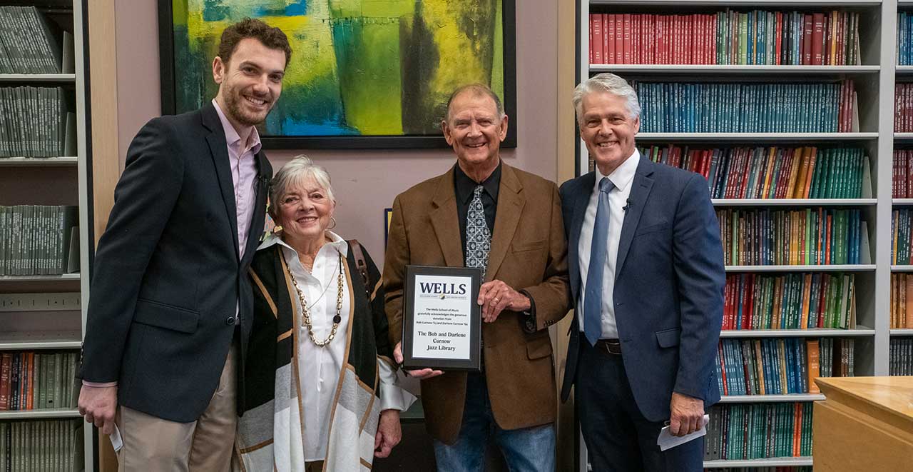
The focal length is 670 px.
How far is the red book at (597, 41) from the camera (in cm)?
304.3
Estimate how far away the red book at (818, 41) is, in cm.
311.3
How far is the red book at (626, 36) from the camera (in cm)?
304.8
